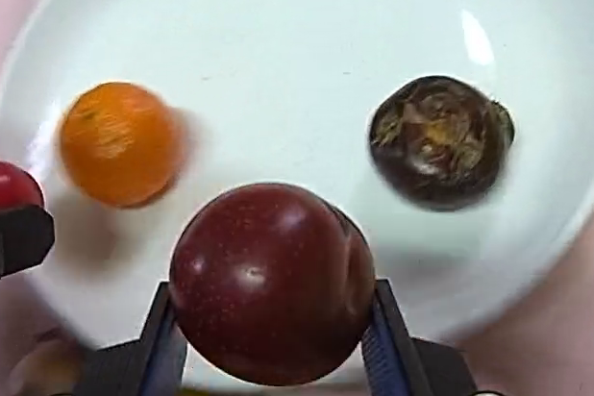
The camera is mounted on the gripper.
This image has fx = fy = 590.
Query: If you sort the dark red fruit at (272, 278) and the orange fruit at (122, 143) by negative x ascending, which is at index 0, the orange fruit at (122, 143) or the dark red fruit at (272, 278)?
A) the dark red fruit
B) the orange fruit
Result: A) the dark red fruit
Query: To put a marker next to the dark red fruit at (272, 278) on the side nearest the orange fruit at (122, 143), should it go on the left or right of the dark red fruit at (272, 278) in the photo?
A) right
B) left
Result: B) left
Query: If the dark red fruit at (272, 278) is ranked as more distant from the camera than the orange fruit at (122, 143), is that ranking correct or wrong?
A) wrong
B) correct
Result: A) wrong
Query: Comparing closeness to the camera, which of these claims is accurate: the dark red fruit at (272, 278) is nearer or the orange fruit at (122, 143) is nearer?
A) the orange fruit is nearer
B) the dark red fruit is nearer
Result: B) the dark red fruit is nearer
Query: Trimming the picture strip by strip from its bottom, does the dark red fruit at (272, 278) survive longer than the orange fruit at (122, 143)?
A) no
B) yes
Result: A) no
